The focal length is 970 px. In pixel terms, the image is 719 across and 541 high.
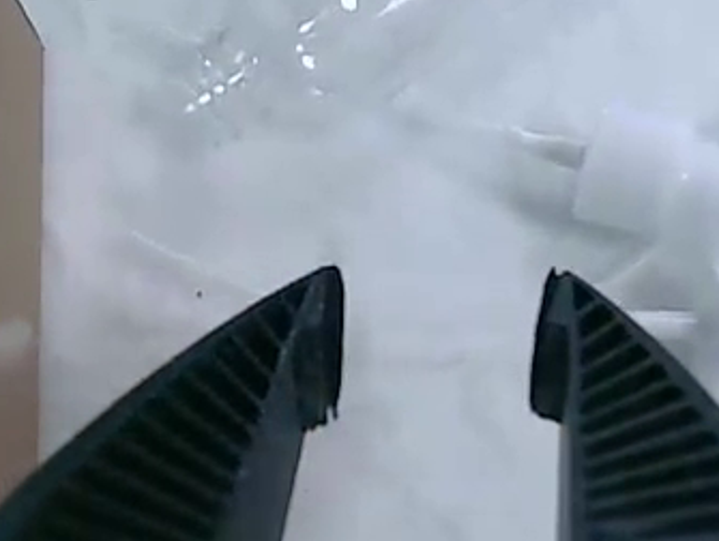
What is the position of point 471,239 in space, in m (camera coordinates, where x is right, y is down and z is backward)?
(0.023, -0.006, -0.203)

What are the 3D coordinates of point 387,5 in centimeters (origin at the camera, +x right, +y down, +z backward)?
(0.6, -6.1, -21.9)

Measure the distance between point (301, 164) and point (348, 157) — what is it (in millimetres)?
10

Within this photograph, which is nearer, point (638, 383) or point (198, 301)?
point (638, 383)

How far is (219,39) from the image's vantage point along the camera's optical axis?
0.721ft

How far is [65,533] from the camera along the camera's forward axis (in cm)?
9.2

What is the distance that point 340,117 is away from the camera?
0.21 metres

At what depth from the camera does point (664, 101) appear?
20.9 centimetres

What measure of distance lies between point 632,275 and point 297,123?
0.08 m

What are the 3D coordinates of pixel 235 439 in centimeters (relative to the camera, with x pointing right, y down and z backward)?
(-1.3, 1.8, -10.6)

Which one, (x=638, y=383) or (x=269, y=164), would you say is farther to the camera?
(x=269, y=164)

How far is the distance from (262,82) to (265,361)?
108 millimetres

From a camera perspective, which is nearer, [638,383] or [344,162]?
[638,383]

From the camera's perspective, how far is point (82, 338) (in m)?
0.20

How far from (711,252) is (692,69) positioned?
4.9 cm

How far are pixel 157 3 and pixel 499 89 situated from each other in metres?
0.08

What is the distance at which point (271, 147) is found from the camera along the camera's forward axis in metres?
0.21

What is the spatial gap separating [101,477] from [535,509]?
10.8cm

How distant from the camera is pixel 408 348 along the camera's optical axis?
0.643 feet

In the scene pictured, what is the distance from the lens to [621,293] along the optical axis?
196 mm

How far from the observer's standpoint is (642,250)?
7.76 inches
